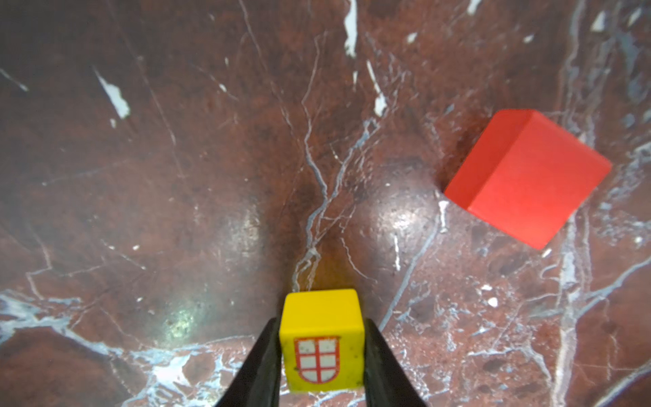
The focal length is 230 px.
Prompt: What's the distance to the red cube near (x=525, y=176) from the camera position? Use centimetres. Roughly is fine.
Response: 7 centimetres.

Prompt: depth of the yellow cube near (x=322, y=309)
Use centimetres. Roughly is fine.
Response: 8 centimetres.

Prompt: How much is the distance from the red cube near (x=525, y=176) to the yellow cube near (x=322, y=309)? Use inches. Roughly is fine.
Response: 3 inches.

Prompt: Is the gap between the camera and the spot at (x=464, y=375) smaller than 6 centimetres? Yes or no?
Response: No.

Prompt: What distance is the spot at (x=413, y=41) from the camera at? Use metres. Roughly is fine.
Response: 0.07 metres.

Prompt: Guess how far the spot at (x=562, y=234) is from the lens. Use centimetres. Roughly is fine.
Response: 9 centimetres.

